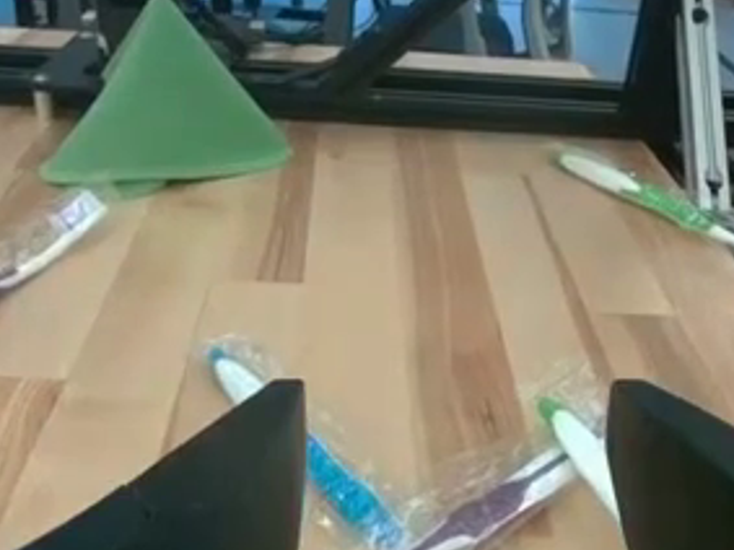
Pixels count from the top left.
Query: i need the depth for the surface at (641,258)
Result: Approx. 44.1 cm
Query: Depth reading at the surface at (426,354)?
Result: Approx. 35.8 cm
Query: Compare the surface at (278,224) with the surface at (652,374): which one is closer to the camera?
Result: The surface at (652,374)
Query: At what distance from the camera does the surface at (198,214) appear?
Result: Approx. 45.5 cm
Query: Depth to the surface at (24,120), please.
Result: Approx. 55.5 cm
